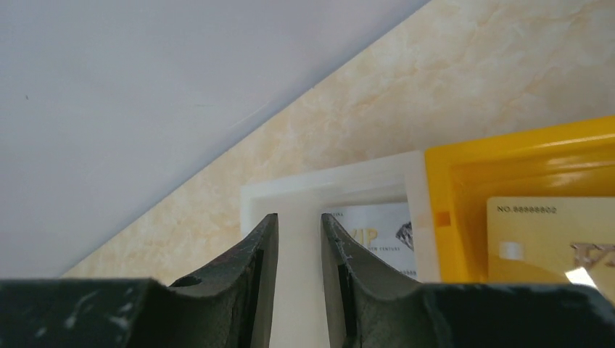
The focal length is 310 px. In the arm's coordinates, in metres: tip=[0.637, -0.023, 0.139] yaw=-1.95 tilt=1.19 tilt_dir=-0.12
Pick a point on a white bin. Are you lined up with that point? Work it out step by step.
White bin: pixel (326, 185)
Spot straight below the gripper: (373, 231)
Offset right in the picture ≈ -0.001 m
Offset up in the picture ≈ 0.022 m
Picture right, in the arm's axes = (cos(yaw), sin(yaw)) = (cos(-1.95), sin(-1.95)) = (-0.370, -0.929)
Picture up, in the arm's axes = (-sin(yaw), cos(yaw)) = (0.929, -0.370)
Move = offset right * picture right + offset up * picture up = -0.001 * (-0.370, -0.929) + 0.022 * (0.929, -0.370) = (0.021, -0.007) m
Goal = tip + move = (0.637, -0.023) + (0.021, -0.007) = (0.658, -0.030) m
Length of the move = sqrt(0.021^2 + (-0.007)^2) = 0.022 m
Lined up (within 0.02 m)? 0.022 >= 0.02, so no
